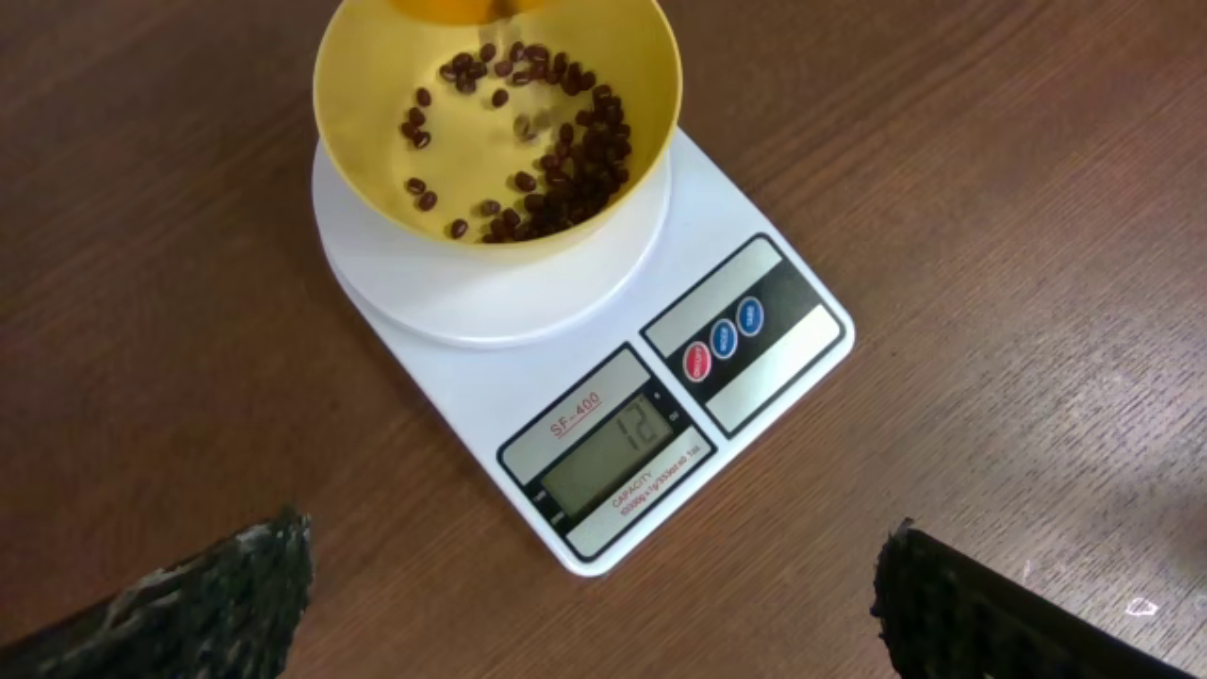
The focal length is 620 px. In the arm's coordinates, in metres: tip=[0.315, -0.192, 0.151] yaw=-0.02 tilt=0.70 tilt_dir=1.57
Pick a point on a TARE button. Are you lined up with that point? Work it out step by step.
TARE button: pixel (723, 338)
Spot straight below the gripper: (609, 521)
Error right in the picture ≈ 0.046 m
Error up in the picture ≈ 0.071 m
Picture right, in the arm's axes = (cos(yaw), sin(yaw)) = (cos(-0.02), sin(-0.02)) = (1.000, -0.020)
Picture up, in the arm's axes = (-sin(yaw), cos(yaw)) = (0.020, 1.000)
Move = error right × picture right + error up × picture up = 0.046 × (1.000, -0.020) + 0.071 × (0.020, 1.000) = (0.047, 0.070) m
Target = tip + move = (0.315, -0.192) + (0.047, 0.070) = (0.362, -0.122) m
Distance to move = √(0.047² + 0.070²) = 0.084 m
Lined up (within 0.02 m)? 0.084 ≥ 0.02, so no
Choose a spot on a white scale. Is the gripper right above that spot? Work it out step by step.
White scale: pixel (610, 359)
Spot straight below the gripper: (609, 521)
Error right in the picture ≈ 0.000 m
Error up in the picture ≈ 0.061 m
Picture right, in the arm's axes = (cos(yaw), sin(yaw)) = (cos(-0.02), sin(-0.02)) = (1.000, -0.020)
Picture up, in the arm's axes = (-sin(yaw), cos(yaw)) = (0.020, 1.000)
Move = error right × picture right + error up × picture up = 0.000 × (1.000, -0.020) + 0.061 × (0.020, 1.000) = (0.001, 0.061) m
Target = tip + move = (0.315, -0.192) + (0.001, 0.061) = (0.316, -0.131) m
Distance to move = √(0.001² + 0.061²) = 0.061 m
Lined up (within 0.02 m)? 0.061 ≥ 0.02, so no
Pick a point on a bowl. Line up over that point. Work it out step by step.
Bowl: pixel (387, 48)
Spot straight below the gripper: (609, 521)
Error right in the picture ≈ -0.081 m
Error up in the picture ≈ 0.166 m
Picture right, in the arm's axes = (cos(yaw), sin(yaw)) = (cos(-0.02), sin(-0.02)) = (1.000, -0.020)
Picture up, in the arm's axes = (-sin(yaw), cos(yaw)) = (0.020, 1.000)
Move = error right × picture right + error up × picture up = -0.081 × (1.000, -0.020) + 0.166 × (0.020, 1.000) = (-0.078, 0.168) m
Target = tip + move = (0.315, -0.192) + (-0.078, 0.168) = (0.237, -0.024) m
Distance to move = √((-0.078)² + 0.168²) = 0.185 m
Already lined up (within 0.02 m)? 0.185 ≥ 0.02, so no
